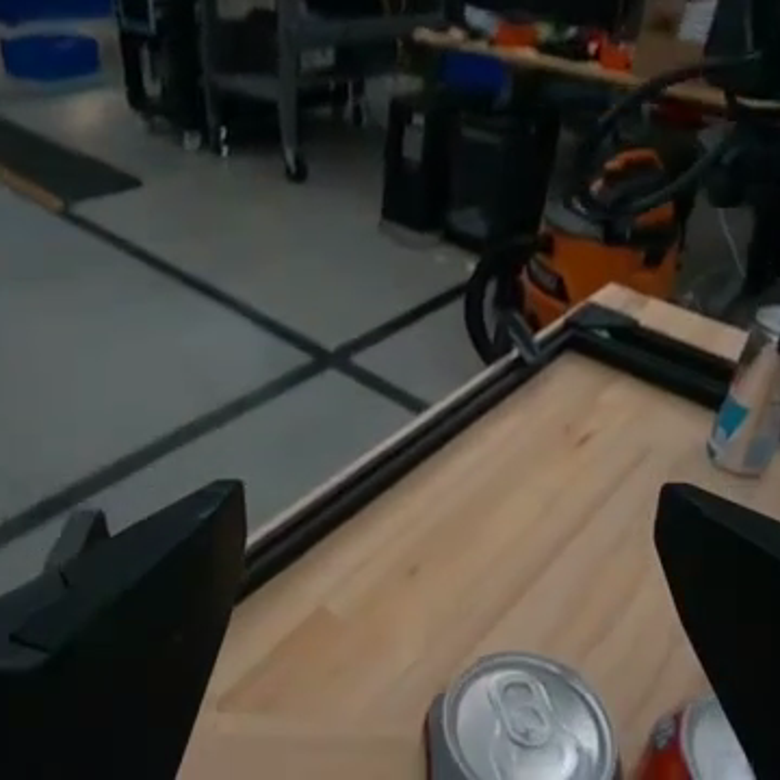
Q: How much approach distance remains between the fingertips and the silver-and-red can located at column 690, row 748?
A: 70 millimeters.
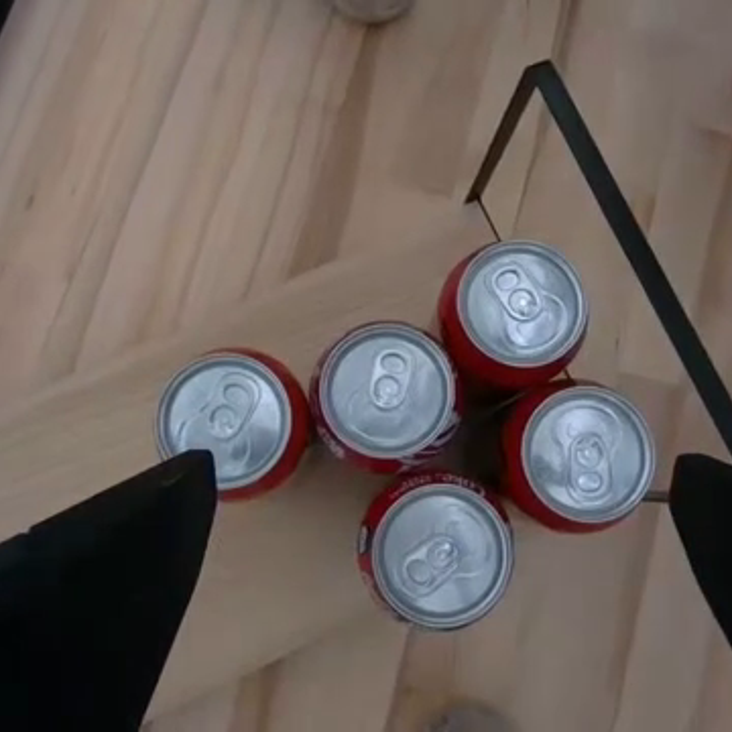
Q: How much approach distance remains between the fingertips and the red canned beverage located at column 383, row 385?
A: 151 millimeters.
